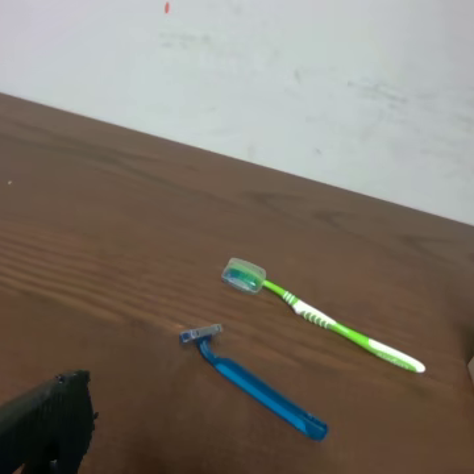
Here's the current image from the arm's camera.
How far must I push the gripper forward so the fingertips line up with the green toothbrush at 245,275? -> 25.1 centimetres
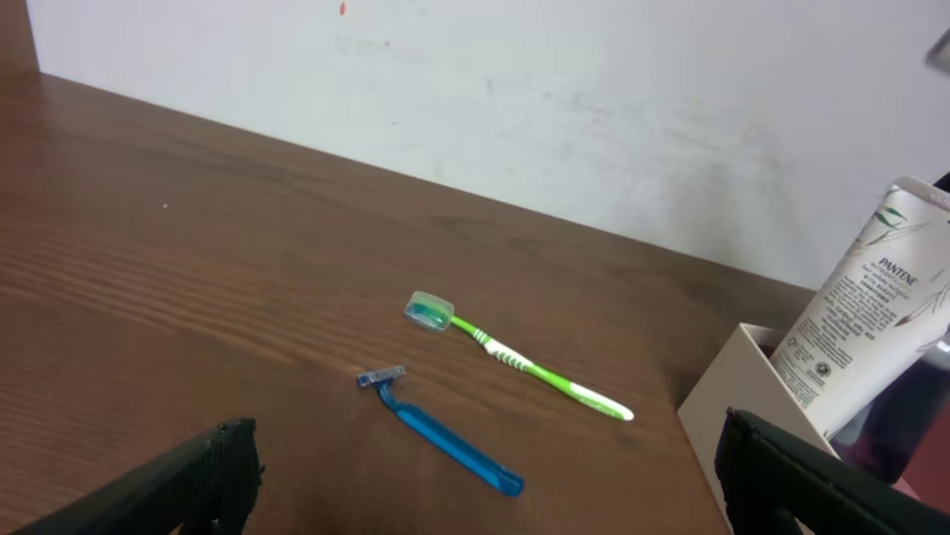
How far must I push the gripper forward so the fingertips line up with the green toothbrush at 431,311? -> 25.1 centimetres
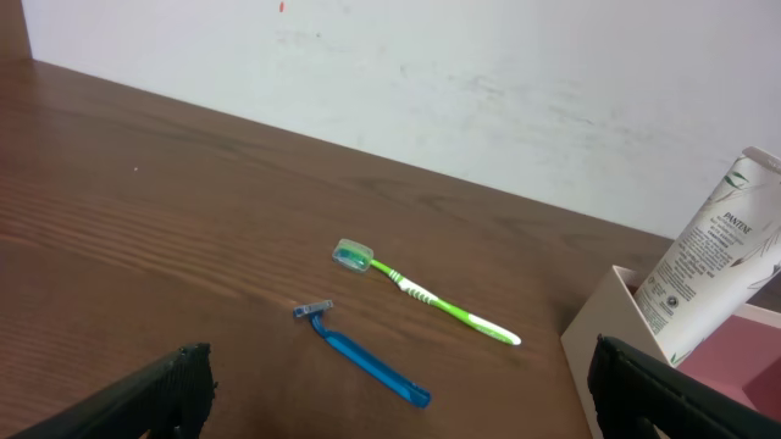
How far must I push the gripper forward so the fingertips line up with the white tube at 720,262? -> 13.1 centimetres
